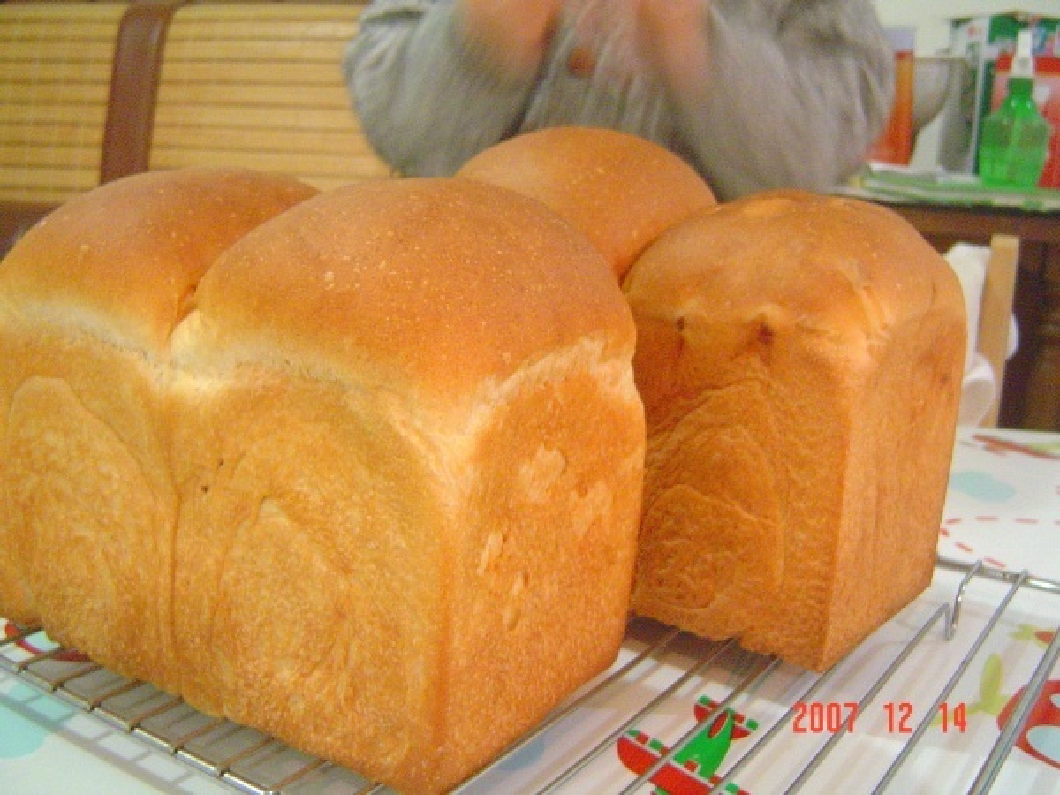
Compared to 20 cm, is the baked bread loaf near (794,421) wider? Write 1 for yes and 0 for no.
0

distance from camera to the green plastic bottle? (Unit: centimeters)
150.2 cm

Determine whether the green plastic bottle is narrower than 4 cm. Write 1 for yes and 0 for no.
0

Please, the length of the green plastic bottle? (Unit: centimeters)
16.0 cm

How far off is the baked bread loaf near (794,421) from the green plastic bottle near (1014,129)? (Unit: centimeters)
107.0 cm

